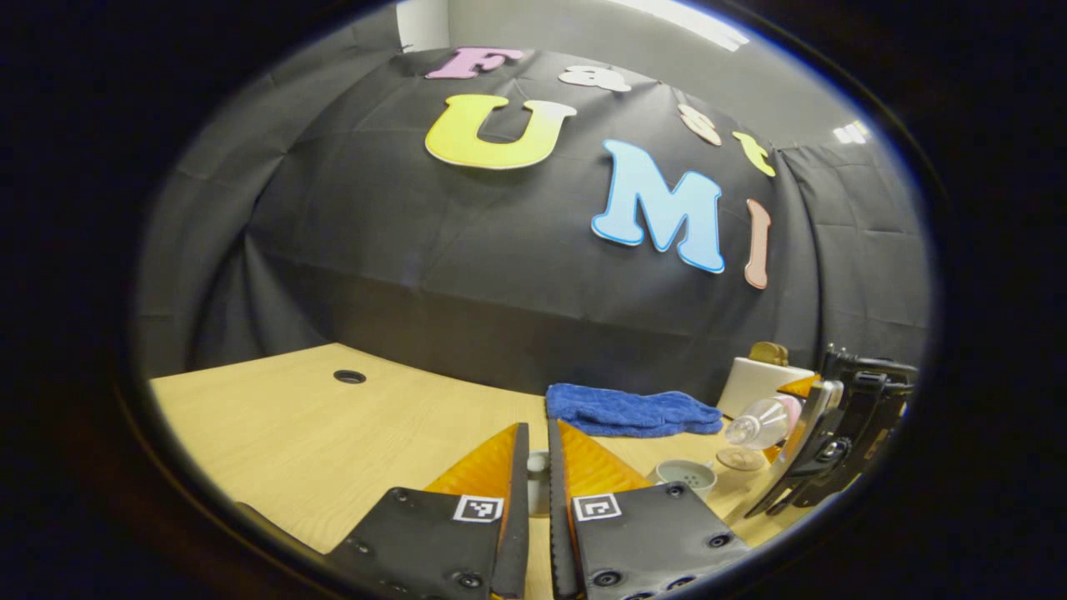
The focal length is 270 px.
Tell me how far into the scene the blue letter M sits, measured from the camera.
548mm
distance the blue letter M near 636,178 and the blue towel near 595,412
594mm
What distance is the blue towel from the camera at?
392mm
